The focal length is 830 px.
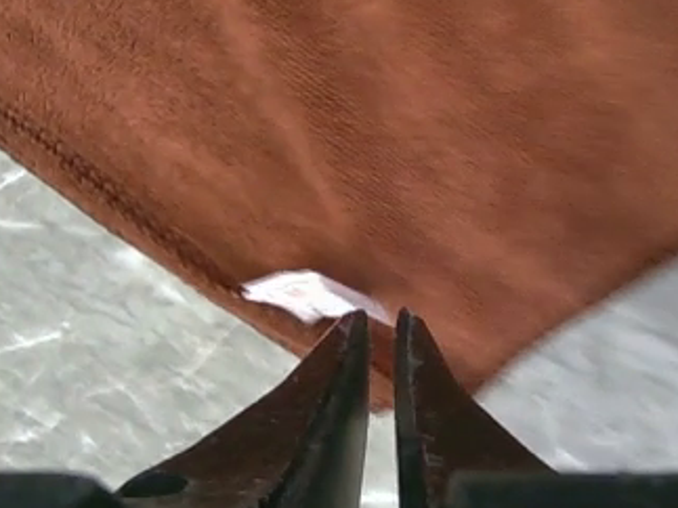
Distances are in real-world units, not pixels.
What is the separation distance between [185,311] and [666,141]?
0.453 ft

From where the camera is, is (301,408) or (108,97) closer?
(301,408)

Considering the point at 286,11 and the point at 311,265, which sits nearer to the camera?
the point at 286,11

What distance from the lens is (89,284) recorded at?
0.796ft

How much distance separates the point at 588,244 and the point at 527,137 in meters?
0.032

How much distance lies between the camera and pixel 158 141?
207 mm

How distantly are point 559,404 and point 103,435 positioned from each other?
0.497ft

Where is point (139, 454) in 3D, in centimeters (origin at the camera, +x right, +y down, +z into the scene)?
(-6.6, 6.7, 28.5)

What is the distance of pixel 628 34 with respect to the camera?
0.533ft

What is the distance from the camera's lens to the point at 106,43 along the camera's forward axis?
0.195m

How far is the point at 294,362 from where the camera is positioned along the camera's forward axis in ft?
0.389

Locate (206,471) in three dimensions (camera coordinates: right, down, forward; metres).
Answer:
(-0.013, 0.021, 0.082)

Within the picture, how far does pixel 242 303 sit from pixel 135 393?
0.192 ft

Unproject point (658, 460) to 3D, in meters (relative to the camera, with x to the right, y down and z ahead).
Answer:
(0.091, 0.059, 0.229)

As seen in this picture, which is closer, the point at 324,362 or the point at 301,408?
the point at 301,408

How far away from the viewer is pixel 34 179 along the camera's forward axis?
0.225 metres

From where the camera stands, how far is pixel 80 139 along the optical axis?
213 mm

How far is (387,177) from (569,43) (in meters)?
0.053

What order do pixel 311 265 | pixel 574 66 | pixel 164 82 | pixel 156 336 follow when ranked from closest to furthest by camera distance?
pixel 574 66 < pixel 164 82 < pixel 311 265 < pixel 156 336

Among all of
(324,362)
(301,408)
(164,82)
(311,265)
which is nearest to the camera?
(301,408)

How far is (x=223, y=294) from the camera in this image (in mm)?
232

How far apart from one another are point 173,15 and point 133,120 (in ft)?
0.101

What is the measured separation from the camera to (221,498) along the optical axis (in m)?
0.072
